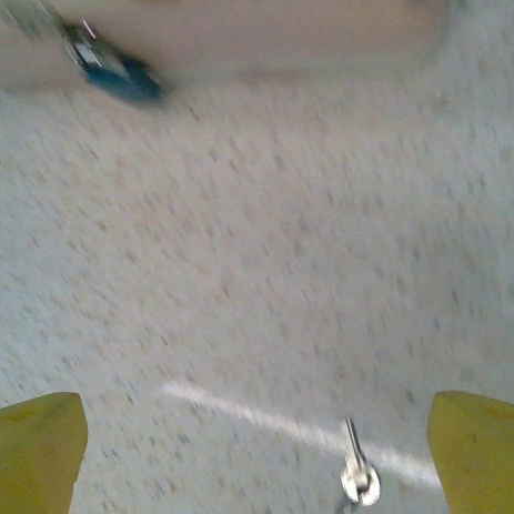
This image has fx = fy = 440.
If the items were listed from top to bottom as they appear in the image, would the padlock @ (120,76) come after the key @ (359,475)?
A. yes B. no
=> B. no
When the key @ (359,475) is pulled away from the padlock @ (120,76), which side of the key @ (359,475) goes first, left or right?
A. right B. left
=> A. right
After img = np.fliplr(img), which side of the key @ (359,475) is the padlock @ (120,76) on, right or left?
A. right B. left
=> A. right
